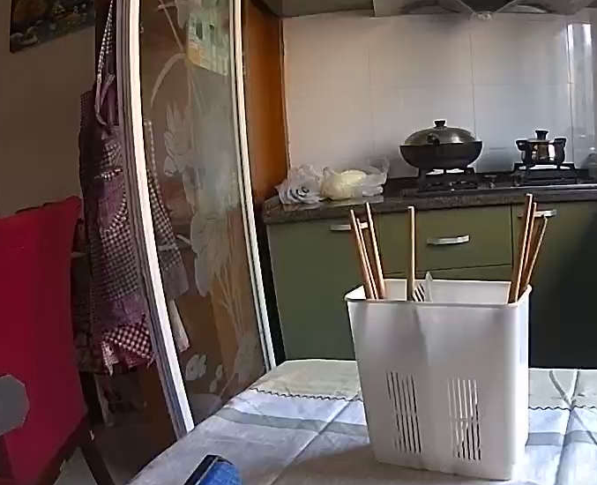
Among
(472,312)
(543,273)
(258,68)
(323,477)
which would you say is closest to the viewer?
(472,312)

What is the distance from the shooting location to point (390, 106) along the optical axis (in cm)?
234.3

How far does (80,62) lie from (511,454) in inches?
111.98

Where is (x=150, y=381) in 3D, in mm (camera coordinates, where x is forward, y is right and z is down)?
(1565, -462, 394)

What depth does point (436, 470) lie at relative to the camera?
42.9cm

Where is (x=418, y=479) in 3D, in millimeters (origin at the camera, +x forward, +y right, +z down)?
(425, 96, 202)

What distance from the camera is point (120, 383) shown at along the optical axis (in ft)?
7.19

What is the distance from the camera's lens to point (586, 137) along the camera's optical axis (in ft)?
7.20

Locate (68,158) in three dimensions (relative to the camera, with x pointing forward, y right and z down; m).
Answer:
(2.713, -1.254, -0.467)

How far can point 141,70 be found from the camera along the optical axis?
109.8 cm

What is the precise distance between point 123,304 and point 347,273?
2.819ft

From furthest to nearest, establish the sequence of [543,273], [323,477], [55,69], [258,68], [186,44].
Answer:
[55,69]
[258,68]
[543,273]
[186,44]
[323,477]

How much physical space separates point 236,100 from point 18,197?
1.71 m

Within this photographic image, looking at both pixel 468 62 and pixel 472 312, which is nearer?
pixel 472 312

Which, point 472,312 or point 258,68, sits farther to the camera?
point 258,68

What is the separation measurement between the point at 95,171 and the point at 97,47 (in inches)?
15.37

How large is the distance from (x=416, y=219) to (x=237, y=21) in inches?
37.15

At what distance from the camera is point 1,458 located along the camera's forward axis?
1.00 m

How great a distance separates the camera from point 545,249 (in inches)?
70.79

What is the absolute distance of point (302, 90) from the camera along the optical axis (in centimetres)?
241.0

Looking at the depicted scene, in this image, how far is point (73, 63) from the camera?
262.3cm

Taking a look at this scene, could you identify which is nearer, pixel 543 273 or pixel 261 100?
pixel 543 273

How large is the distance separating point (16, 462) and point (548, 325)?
1791 millimetres
